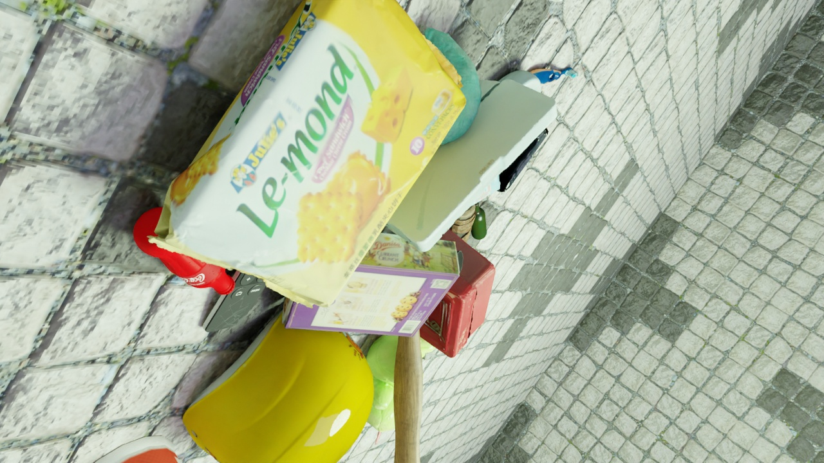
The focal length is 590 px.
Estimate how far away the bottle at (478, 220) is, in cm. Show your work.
Edge pixels: (477, 204), (477, 240)
Physical size parallel to the image plane ~ 5.4 cm
Apparent size = 240 - 204 = 36 px
Depth = focal length * physical size / apparent size = 590 * 5.4 / 36 = 88.5 cm
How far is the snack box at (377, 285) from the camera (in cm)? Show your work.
Edge pixels: (285, 327), (454, 244)
Physical size parallel to the image plane ~ 19.0 cm
Apparent size = sqrt((454 - 285)**2 + (327 - 244)**2) = 188 px
Depth = focal length * physical size / apparent size = 590 * 19.0 / 188 = 59.6 cm
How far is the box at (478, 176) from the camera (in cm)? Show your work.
Edge pixels: (528, 86), (417, 248)
Physical size parallel to the image plane ~ 19.2 cm
Apparent size = sqrt((528 - 417)**2 + (248 - 86)**2) = 196 px
Depth = focal length * physical size / apparent size = 590 * 19.2 / 196 = 57.8 cm
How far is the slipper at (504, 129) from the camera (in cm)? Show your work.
Edge pixels: (523, 70), (480, 202)
Physical size parallel to the image plane ~ 16.6 cm
Apparent size = sqrt((523 - 480)**2 + (202 - 70)**2) = 139 px
Depth = focal length * physical size / apparent size = 590 * 16.6 / 139 = 70.5 cm
